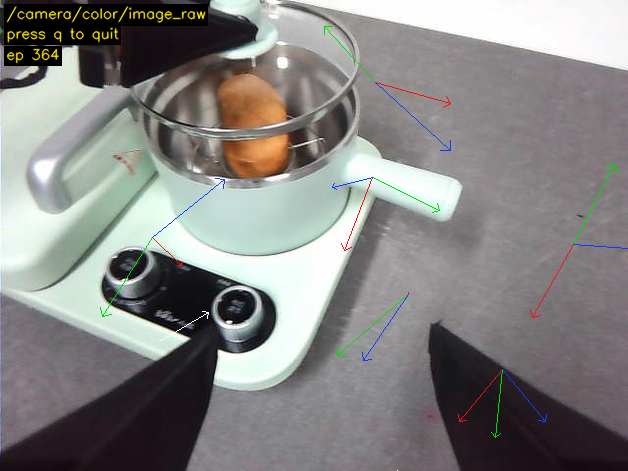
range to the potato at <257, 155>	31.3 cm
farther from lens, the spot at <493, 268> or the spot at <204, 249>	the spot at <493, 268>
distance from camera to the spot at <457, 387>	9.9 cm
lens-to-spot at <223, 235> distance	33.0 cm
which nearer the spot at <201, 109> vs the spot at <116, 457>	the spot at <116, 457>
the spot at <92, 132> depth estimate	32.4 cm
